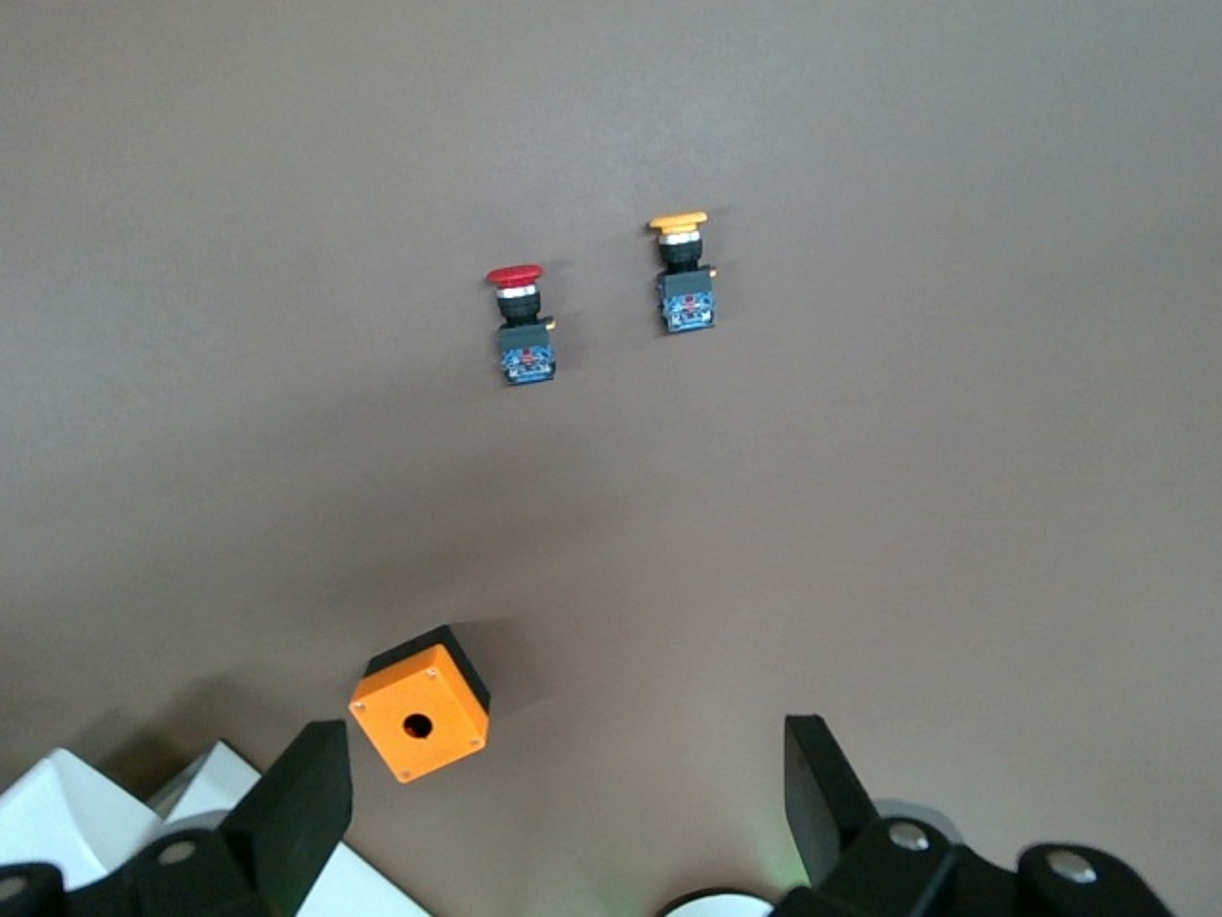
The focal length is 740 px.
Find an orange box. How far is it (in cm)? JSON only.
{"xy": [422, 698], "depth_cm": 53.1}
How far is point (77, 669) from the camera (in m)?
0.570
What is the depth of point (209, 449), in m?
0.532
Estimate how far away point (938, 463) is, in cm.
57.9
